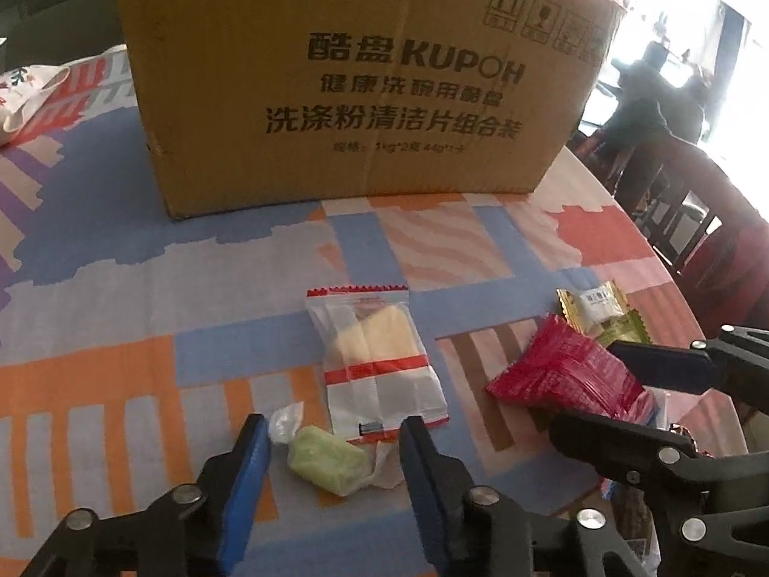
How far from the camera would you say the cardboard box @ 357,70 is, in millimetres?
around 121 mm
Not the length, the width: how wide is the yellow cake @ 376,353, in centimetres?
around 3.8 cm
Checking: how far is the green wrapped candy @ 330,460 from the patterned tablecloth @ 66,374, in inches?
around 4.4 in
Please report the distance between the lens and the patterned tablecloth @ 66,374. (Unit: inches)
around 4.9 in
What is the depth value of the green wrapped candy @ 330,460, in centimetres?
around 11.6 cm
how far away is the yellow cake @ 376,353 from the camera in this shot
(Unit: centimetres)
around 13.3 cm
